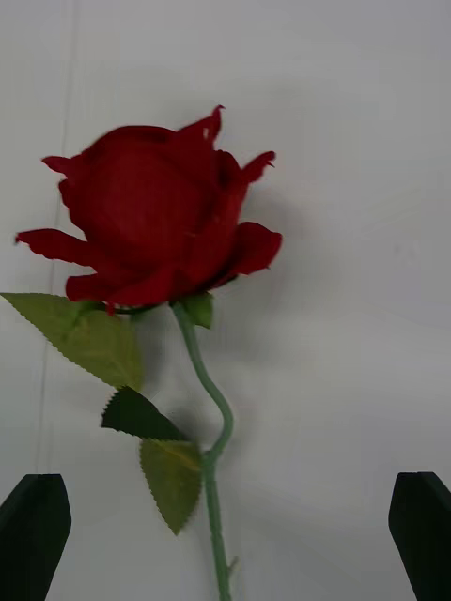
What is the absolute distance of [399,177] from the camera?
162mm

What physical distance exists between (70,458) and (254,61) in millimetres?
217

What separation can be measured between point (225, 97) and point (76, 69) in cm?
7.3

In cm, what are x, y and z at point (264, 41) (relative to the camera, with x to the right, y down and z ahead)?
(2.0, -11.6, 16.3)

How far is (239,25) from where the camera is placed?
0.163 meters

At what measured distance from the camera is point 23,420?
198 mm

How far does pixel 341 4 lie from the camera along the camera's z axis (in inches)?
6.19

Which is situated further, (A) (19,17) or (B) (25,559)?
(A) (19,17)

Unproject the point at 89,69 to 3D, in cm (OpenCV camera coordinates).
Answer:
(-6.2, -11.1, 17.4)

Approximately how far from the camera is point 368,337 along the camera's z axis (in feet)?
0.562

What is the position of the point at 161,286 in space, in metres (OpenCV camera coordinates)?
(-0.018, -0.005, 0.113)

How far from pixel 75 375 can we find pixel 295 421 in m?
0.114

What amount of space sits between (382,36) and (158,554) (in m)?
0.274

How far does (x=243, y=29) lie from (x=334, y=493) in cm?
22.2

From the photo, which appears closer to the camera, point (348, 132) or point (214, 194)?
point (214, 194)

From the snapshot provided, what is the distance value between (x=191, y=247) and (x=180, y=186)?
0.019 meters

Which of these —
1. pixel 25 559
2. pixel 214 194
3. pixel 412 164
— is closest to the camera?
pixel 25 559

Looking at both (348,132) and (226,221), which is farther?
(348,132)

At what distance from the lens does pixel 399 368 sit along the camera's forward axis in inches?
6.73

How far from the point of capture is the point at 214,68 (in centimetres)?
16.7

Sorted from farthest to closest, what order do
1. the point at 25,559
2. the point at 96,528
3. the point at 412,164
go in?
the point at 96,528
the point at 412,164
the point at 25,559

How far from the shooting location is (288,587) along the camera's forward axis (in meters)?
0.190

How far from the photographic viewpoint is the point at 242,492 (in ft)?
0.614
